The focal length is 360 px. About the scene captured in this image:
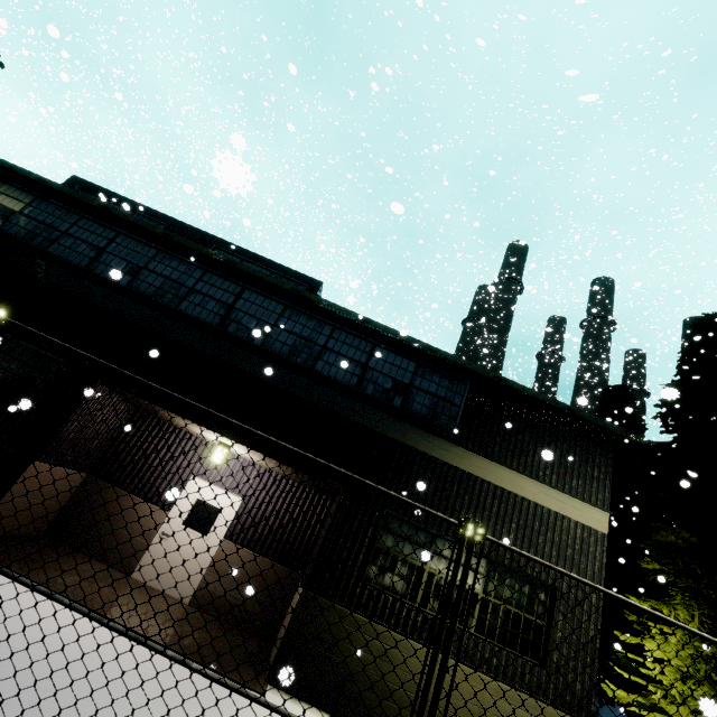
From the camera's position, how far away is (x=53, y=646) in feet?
15.4

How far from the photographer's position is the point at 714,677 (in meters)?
8.39

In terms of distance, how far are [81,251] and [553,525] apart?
13.7 m

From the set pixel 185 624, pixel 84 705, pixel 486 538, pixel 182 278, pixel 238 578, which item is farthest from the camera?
pixel 182 278

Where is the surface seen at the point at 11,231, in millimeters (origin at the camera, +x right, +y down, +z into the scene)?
(-9256, -3394, 9570)

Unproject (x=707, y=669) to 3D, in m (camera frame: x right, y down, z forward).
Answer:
(8.40, 7.48, 8.62)

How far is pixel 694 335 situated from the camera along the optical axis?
61.7 ft

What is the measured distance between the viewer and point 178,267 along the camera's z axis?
9.83 m

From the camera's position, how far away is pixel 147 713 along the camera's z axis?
4277 mm

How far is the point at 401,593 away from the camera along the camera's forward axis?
7324mm

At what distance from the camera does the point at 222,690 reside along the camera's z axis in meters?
5.52

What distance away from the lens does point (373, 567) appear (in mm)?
7449

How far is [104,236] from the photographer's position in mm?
9898

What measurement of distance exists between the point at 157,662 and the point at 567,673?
7.48 m

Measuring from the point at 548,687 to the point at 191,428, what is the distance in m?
9.16

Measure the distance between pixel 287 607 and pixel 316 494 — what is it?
2.58 meters

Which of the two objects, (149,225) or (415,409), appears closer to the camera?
(415,409)

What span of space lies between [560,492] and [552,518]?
0.65 metres

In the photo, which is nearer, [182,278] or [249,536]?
[249,536]

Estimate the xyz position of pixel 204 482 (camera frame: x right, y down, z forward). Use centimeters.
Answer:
(-404, 325, 940)

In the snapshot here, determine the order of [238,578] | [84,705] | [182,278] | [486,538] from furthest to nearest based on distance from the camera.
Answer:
[182,278] → [238,578] → [84,705] → [486,538]

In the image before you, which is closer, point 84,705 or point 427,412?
point 84,705

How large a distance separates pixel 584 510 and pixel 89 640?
9768 mm
